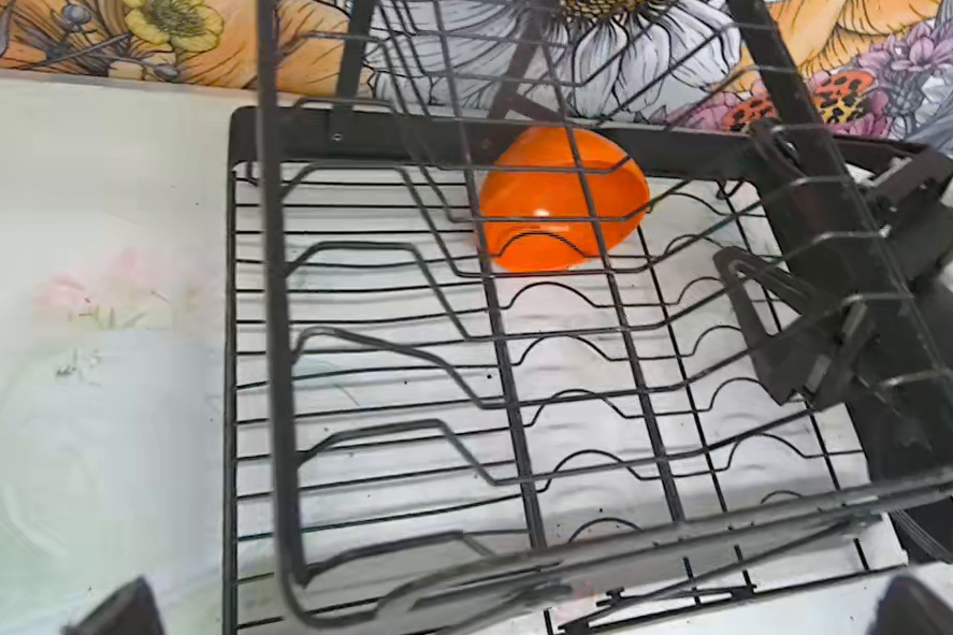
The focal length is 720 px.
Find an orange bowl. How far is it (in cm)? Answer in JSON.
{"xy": [523, 226], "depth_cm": 47.0}
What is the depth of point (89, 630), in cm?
8.3
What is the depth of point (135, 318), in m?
0.404
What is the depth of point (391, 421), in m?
0.421
